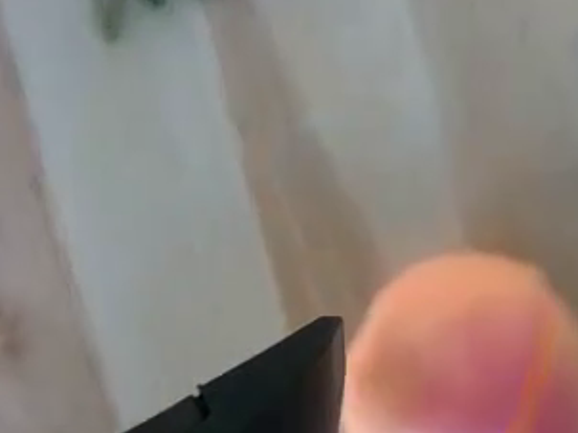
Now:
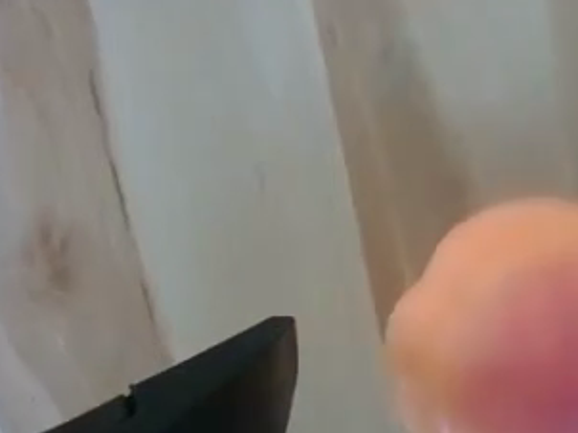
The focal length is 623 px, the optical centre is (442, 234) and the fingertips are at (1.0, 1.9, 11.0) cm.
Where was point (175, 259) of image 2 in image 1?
[116, 327]
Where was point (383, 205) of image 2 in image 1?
[297, 263]
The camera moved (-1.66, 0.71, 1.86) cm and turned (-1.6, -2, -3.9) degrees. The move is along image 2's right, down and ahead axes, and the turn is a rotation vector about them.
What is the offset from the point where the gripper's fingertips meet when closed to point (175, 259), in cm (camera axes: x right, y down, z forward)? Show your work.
In image 1: (116, 327)
Lens distortion: small
With the camera's turn undone = (116, 327) rotated by (1.6, 2, 3.9) degrees = (139, 287)
Parallax in x = 139 - 175 = -36 px
Pixels from centre = 139 - 442 = -303 px
Depth = (focal length × move right - pixels from centre × move ahead) / parallax = (623 × (-1.66) - (-303) × 1.86) / (-36) = (-1034.18 - (-563.58)) / (-36) = -470.6 / (-36) = 13.1 cm
Right of the camera = (x - centre x) × depth / focal length = (175 - 442) × 13.1 / 623 = -5.6 cm
Down from the camera = (y - centre y) × depth / focal length = (259 - 234) × 13.1 / 623 = 0.5 cm
From the fingertips = (right, down, depth) - fingertips = (-5.6, 0.5, 13.1) - (1.0, 1.9, 11.0) = (-6.6, -1.4, 2.1) cm
Would the fingertips close on that exact spot? no
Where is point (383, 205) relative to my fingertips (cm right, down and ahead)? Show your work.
In image 1: (297, 263)
Lens distortion: small
With the camera's turn undone = (297, 263) rotated by (1.6, 2, 3.9) degrees = (319, 236)
Parallax in x = 319 - 383 = -64 px
Pixels from centre = 319 - 442 = -123 px
Depth = (focal length × move right - pixels from centre × move ahead) / parallax = (623 × (-1.66) - (-123) × 1.86) / (-64) = (-1034.18 - (-228.78)) / (-64) = -805.4 / (-64) = 12.6 cm
Right of the camera = (x - centre x) × depth / focal length = (383 - 442) × 12.6 / 623 = -1.2 cm
Down from the camera = (y - centre y) × depth / focal length = (205 - 234) × 12.6 / 623 = -0.6 cm
From the fingertips = (right, down, depth) - fingertips = (-1.2, -0.6, 12.6) - (1.0, 1.9, 11.0) = (-2.2, -2.5, 1.6) cm
Would the fingertips close on that exact spot? no
